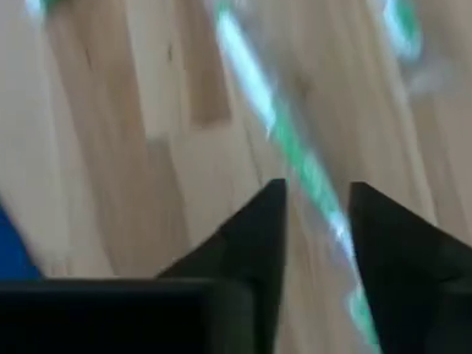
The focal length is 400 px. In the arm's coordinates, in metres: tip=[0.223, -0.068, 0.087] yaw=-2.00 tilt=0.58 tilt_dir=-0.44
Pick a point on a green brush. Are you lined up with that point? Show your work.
Green brush: pixel (278, 134)
Going straight down, the gripper lands at: (303, 216)
Error right in the image: about -0.013 m
Error up in the image: about 0.041 m
Image right, in the arm's axes = (cos(yaw), sin(yaw)) = (cos(-2.00), sin(-2.00)) = (-0.416, -0.909)
Image up, in the arm's axes = (-sin(yaw), cos(yaw)) = (0.909, -0.416)
Move = error right * image right + error up * image up = -0.013 * (-0.416, -0.909) + 0.041 * (0.909, -0.416) = (0.043, -0.005) m
Goal = tip + move = (0.223, -0.068) + (0.043, -0.005) = (0.266, -0.073) m
Length of the move = sqrt(0.043^2 + (-0.005)^2) = 0.043 m
Lined up (within 0.02 m)? 0.043 >= 0.02, so no
